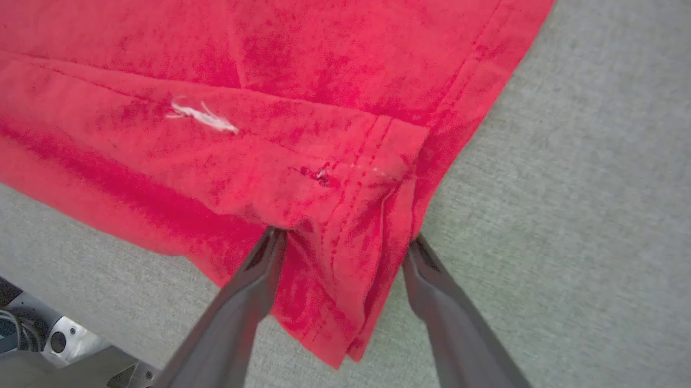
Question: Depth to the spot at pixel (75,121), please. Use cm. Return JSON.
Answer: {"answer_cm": 10.8}

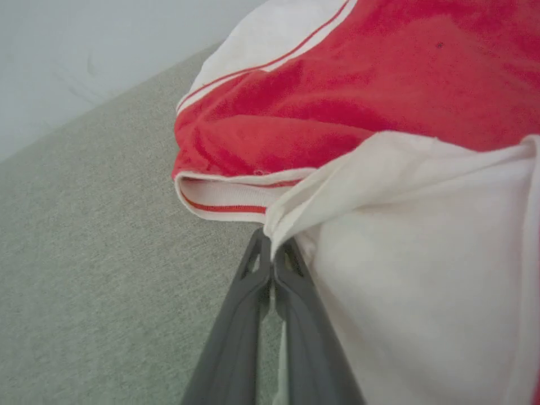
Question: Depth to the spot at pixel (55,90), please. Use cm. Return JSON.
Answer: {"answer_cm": 29.5}

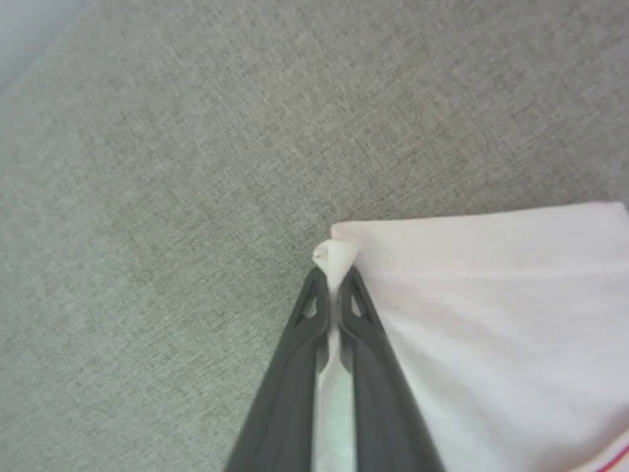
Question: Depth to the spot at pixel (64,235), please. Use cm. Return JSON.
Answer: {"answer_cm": 13.3}

